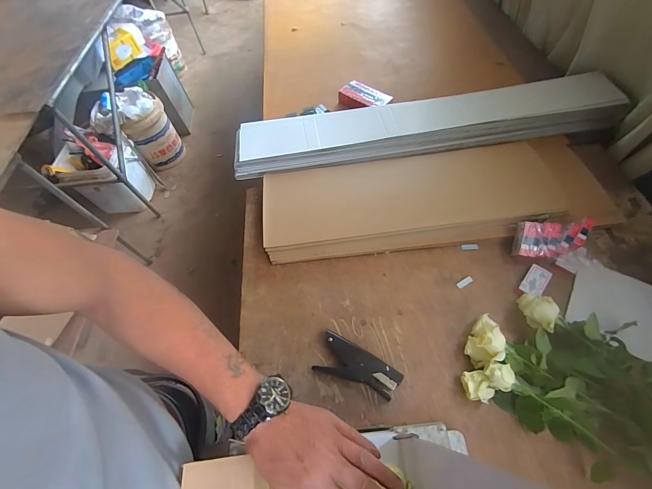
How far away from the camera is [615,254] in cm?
60.1

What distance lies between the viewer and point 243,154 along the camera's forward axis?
721 millimetres

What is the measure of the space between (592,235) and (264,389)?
0.71 meters

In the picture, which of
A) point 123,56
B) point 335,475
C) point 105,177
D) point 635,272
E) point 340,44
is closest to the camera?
point 335,475

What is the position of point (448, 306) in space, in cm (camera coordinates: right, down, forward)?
(23.8, 12.1, 57.9)

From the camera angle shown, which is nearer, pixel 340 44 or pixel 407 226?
pixel 407 226

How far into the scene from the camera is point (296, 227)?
25.14 inches

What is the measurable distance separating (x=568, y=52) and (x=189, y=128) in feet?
6.32

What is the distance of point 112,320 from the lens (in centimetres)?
31.7

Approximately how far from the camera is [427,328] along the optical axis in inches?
22.10

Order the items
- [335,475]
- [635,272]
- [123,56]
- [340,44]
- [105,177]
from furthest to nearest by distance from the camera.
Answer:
[123,56]
[105,177]
[340,44]
[635,272]
[335,475]

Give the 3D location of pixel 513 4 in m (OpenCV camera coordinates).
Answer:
(0.657, -0.843, 1.041)

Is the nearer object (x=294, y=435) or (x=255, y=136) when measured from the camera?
(x=294, y=435)

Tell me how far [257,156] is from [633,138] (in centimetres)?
86.3

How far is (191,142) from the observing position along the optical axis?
1.86 metres

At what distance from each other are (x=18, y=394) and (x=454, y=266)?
0.63 m

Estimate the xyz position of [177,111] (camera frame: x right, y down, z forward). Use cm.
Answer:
(-90.3, -81.0, 180.3)

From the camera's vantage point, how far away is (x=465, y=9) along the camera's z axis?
1136 mm

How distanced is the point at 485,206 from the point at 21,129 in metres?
1.34

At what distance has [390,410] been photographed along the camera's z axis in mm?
497

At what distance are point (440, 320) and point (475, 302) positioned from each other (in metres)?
0.08

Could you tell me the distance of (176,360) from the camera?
12.77 inches
